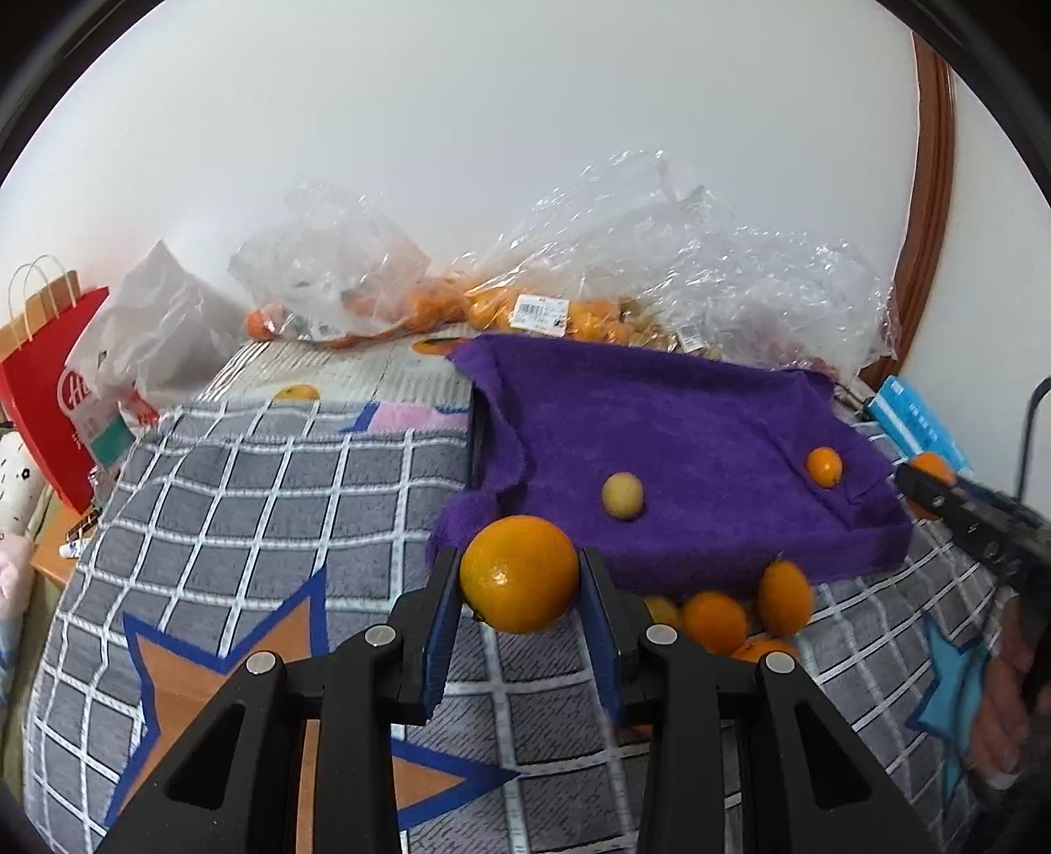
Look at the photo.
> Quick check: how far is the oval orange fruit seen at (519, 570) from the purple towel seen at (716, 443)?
~24.9 centimeters.
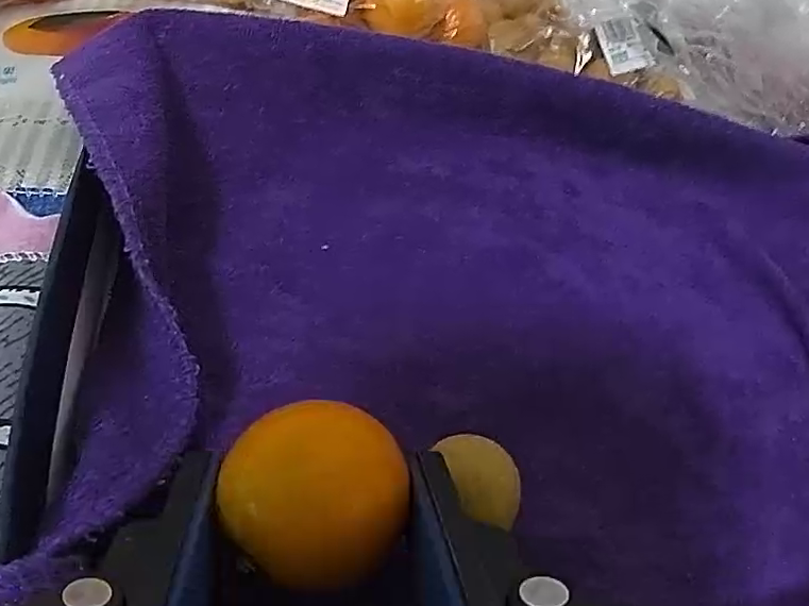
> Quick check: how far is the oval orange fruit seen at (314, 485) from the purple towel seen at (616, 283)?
~14.7 centimeters.
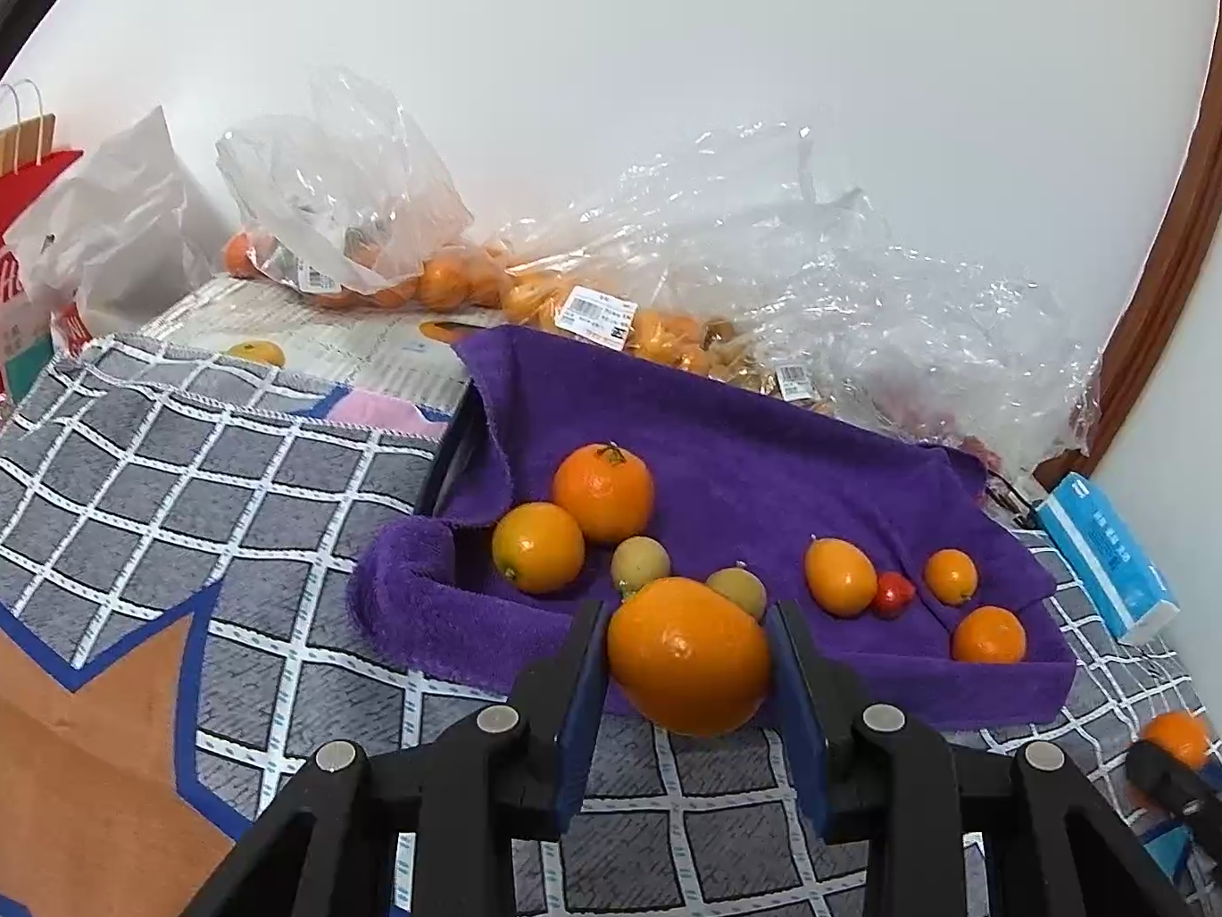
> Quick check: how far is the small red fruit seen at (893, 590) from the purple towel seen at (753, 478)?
~11.0 centimeters.
